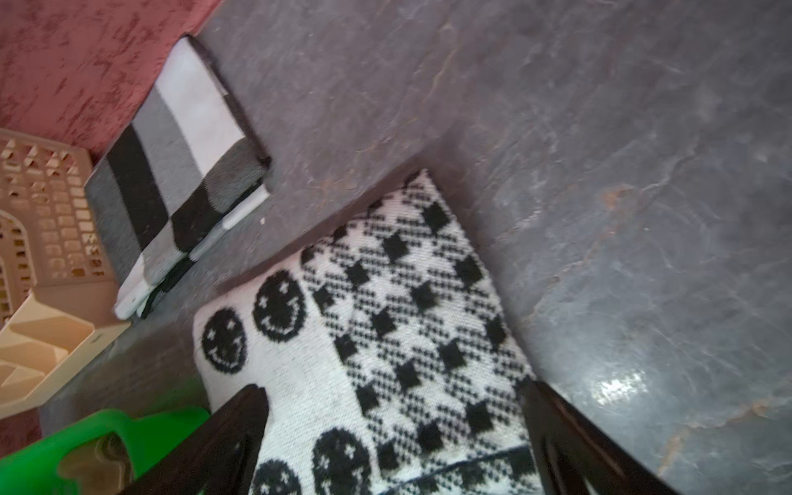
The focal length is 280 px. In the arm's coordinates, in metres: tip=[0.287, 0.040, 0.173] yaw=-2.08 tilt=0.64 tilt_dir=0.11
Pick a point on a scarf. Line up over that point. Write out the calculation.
Scarf: at (386, 343)
Spot straight below the gripper: (458, 324)
Error right in the picture ≈ -0.059 m
Error up in the picture ≈ -0.020 m
Picture right, in the arm's axes = (cos(yaw), sin(yaw)) = (cos(-2.08), sin(-2.08)) = (-0.487, -0.873)
Picture up, in the arm's axes = (-sin(yaw), cos(yaw)) = (0.873, -0.487)
Move = error right × picture right + error up × picture up = -0.059 × (-0.487, -0.873) + (-0.020) × (0.873, -0.487) = (0.011, 0.061) m
Goal = tip + move = (0.287, 0.040) + (0.011, 0.061) = (0.298, 0.101) m
Length of the move = √(0.011² + 0.061²) = 0.062 m
Lined up already (within 0.02 m)? 0.062 ≥ 0.02, so no
